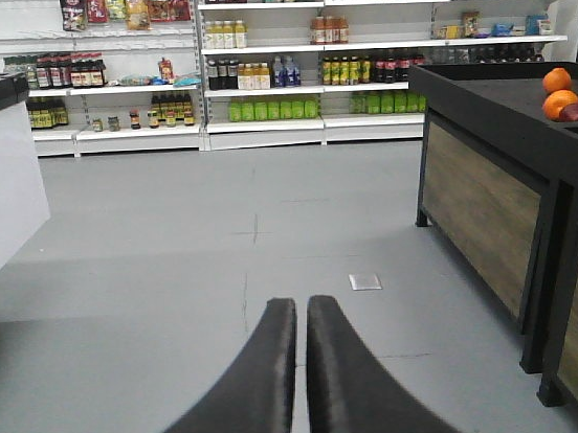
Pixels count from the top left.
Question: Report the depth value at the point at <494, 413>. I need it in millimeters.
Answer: 1389 mm.

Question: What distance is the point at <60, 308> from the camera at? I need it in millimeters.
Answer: 1970 mm.

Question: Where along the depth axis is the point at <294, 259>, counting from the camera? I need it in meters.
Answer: 2.253 m.

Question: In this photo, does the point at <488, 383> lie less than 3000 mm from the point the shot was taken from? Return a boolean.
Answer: True

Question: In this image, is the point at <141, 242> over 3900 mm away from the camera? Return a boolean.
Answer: False

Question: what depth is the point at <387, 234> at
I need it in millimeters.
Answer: 2447 mm.

